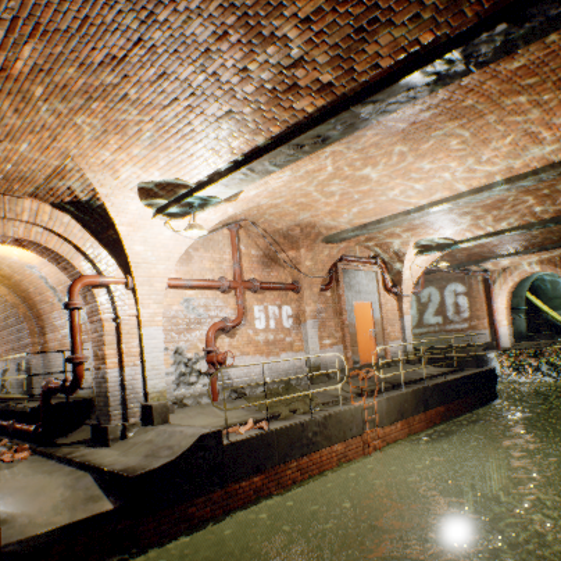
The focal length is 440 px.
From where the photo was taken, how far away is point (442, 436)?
12.9 m

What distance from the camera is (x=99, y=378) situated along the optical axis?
9.02 m

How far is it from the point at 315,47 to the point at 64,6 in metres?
2.36

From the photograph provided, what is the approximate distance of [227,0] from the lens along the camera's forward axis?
4.33 m

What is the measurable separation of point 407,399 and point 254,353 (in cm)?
436

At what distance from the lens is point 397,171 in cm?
888

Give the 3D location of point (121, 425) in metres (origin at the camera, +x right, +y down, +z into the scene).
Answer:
(-3.13, 2.91, 8.62)

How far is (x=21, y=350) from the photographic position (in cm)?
1525

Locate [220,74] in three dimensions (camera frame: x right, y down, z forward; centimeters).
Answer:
(-67, -229, 528)

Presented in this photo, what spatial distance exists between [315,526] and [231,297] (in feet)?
18.3

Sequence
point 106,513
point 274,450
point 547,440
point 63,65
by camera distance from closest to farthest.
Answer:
point 63,65 → point 106,513 → point 274,450 → point 547,440

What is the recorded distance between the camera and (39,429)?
972 centimetres

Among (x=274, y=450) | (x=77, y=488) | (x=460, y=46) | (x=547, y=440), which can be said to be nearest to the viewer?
(x=460, y=46)

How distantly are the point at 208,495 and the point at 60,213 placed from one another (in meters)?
5.82

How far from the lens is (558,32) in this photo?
4867 mm

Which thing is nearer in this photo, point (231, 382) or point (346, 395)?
point (231, 382)

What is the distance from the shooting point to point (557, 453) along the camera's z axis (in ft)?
60.6

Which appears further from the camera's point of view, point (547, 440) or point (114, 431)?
point (547, 440)

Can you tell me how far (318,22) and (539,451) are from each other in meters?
20.9

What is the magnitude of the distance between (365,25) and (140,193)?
197 inches

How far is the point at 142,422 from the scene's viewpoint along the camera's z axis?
8.75 meters

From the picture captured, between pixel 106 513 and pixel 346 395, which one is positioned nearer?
pixel 106 513

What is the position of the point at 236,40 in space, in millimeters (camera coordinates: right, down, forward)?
(-439, -2412, 4807)
